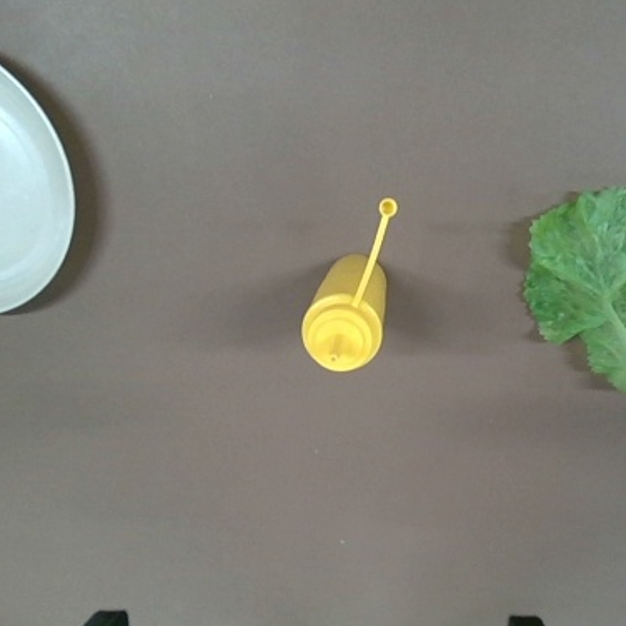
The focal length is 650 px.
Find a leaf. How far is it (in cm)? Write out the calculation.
Position in the image: (601, 250)
Edges: (598, 192), (602, 373)
Apparent size = sqrt((602 - 598)^2 + (373 - 192)^2) = 181 px
Physical size: about 13.7 cm
Depth = focal length * physical size / apparent size = 650 * 13.7 / 181 = 49.2 cm
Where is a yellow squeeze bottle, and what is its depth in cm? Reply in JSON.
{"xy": [347, 313], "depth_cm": 36.4}
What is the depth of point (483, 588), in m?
0.616
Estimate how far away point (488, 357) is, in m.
0.527
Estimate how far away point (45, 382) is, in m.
0.550
